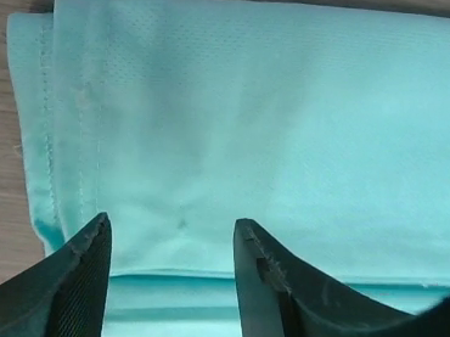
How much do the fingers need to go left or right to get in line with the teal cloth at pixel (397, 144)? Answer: Measured left/right from the fingertips, the teal cloth at pixel (397, 144) sits 3.2in right.
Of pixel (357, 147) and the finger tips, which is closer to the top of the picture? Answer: Pixel (357, 147) is closer to the top edge than the finger tips.
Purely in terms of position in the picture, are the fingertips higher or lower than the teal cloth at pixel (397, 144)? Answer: In the picture, the fingertips appear lower than the teal cloth at pixel (397, 144).
